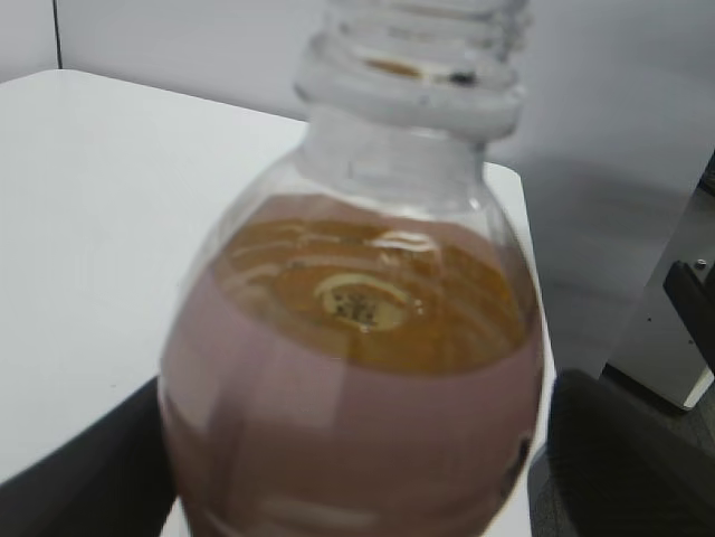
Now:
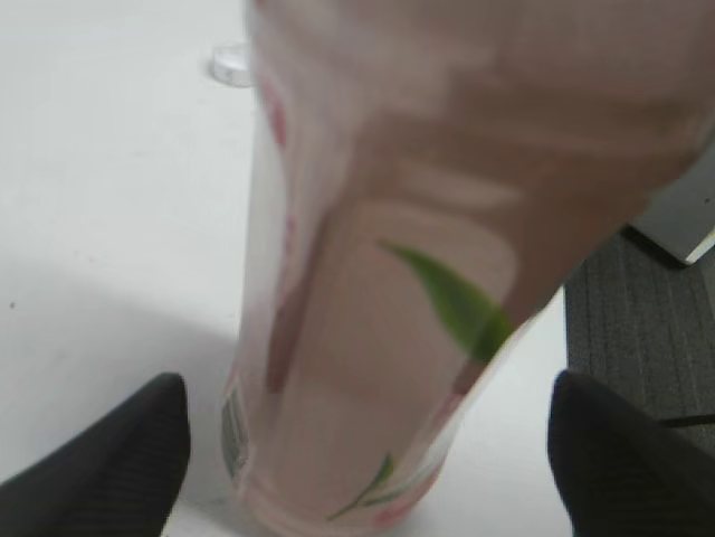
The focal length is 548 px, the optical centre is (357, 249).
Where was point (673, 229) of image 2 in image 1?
[665, 375]
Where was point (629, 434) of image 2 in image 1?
on the gripper
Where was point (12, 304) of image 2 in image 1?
out of view
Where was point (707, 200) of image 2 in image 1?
[691, 344]
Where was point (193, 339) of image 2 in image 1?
out of view
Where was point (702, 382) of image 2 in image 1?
out of view
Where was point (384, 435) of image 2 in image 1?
out of view
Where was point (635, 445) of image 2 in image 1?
on the gripper
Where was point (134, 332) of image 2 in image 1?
out of view
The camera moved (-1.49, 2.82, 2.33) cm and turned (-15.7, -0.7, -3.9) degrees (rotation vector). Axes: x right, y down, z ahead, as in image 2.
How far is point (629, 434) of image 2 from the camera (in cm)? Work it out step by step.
In image 1: it moves with the camera, so can't triangulate
Depth by eye: about 8.7 cm
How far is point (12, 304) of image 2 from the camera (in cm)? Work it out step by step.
In image 1: out of view, so can't triangulate
Depth by eye: about 19.5 cm
